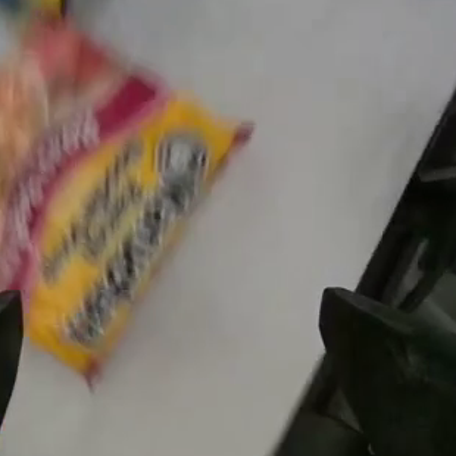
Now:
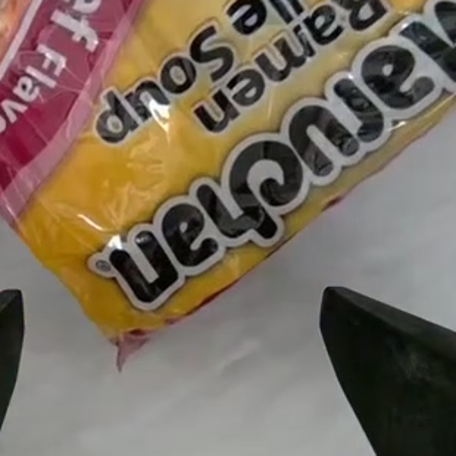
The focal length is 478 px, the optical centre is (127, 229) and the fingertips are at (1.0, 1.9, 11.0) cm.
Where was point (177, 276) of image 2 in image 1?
[98, 331]
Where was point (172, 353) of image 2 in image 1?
[120, 374]
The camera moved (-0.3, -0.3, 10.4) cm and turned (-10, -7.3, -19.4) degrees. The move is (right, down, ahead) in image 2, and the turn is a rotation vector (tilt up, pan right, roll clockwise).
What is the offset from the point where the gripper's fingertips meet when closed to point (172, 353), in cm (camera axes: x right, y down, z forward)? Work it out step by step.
Same point in image 1: (120, 374)
Lens distortion: small
Corrected for the turn = (120, 374) rotated by (10, 7.3, 19.4) degrees = (147, 288)
Shift in y = 288 - 353 = -65 px
Pixels from centre = 288 - 229 = 59 px
Depth = (focal length * move down - pixels from centre * move ahead) / shift = (478 * (-0.3) - 59 * 10.4) / (-65) = (-143.4 - 613.6) / (-65) = -757 / (-65) = 11.6 cm
Right of the camera = (x - centre x) * depth / focal length = (172 - 127) * 11.6 / 478 = 1.1 cm
Down from the camera = (y - centre y) * depth / focal length = (353 - 229) * 11.6 / 478 = 3.0 cm
Offset = (right, down, depth) - fingertips = (1.1, 3.0, 11.6) - (1.0, 1.9, 11.0) = (0.1, 1.1, 0.6) cm
Between the fingers? maybe
